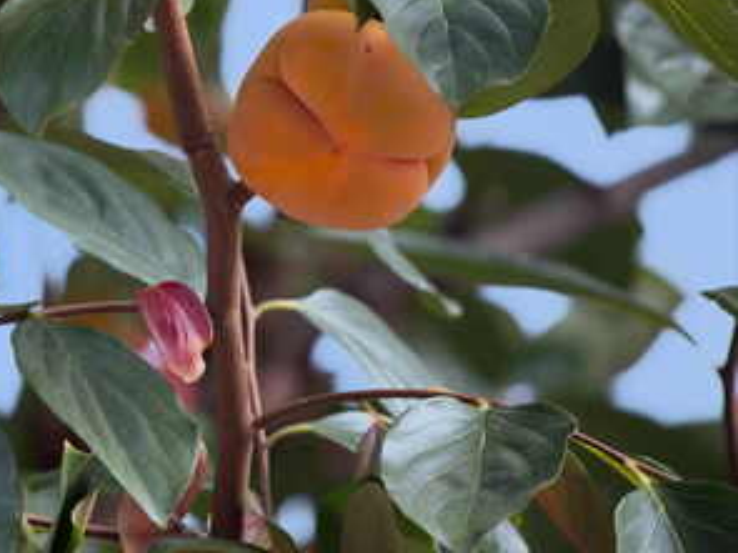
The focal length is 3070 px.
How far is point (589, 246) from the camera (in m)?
1.473
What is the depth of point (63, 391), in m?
0.856
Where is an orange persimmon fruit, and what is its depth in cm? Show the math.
Pixel: (338, 126)
Endpoints: (256, 61), (426, 191)
Span in the image = √((426 - 256)² + (191 - 61)²) = 214 px
Physical span ≈ 6.0 cm
Distance = focal length · physical span / span in the image = 3070 · 6.0 / 214 = 86.1 cm
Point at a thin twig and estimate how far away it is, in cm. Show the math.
Pixel: (426, 394)
Endpoints: (261, 419), (676, 479)
Span in the image = √((676 - 261)² + (479 - 419)²) = 419 px
Physical span ≈ 12.2 cm
Distance = focal length · physical span / span in the image = 3070 · 12.2 / 419 = 89.4 cm
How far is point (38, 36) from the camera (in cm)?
86.7
